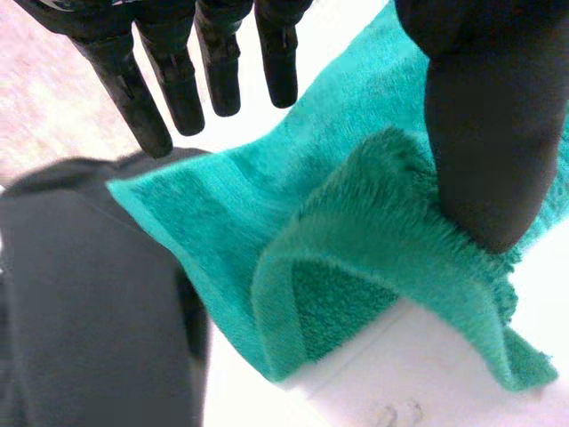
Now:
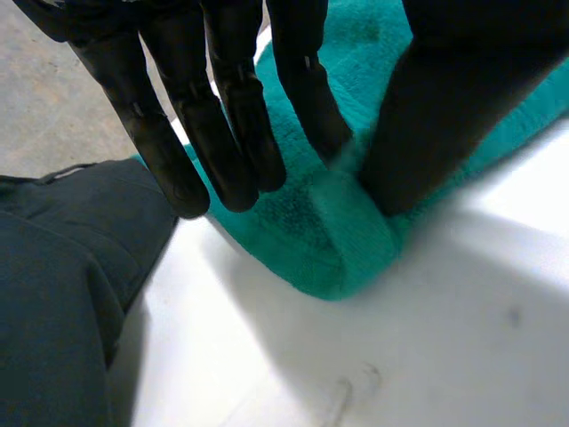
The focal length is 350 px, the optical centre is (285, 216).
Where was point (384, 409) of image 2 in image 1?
out of view
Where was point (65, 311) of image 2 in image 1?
[160, 308]
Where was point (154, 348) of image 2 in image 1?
[219, 337]
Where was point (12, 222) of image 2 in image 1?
[113, 223]
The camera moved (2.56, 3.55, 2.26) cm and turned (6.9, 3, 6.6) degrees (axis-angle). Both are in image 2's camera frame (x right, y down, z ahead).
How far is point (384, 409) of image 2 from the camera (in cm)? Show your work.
In image 1: out of view, so can't triangulate
Depth ≈ 9.2 cm
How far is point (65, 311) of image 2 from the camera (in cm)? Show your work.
In image 1: (160, 308)
Lens distortion: small
Without the rotation = (160, 308) rotated by (-6.9, -3, -6.6) degrees = (148, 373)
Shift in x = 148 - 65 = 83 px
Pixels from centre = 148 - 285 = -137 px
Depth = (focal length * move right - pixels from centre * move ahead) / shift = (350 * 2.56 - (-137) * 2.26) / 83 = (896 - (-309.62)) / 83 = 1205.62 / 83 = 14.5 cm
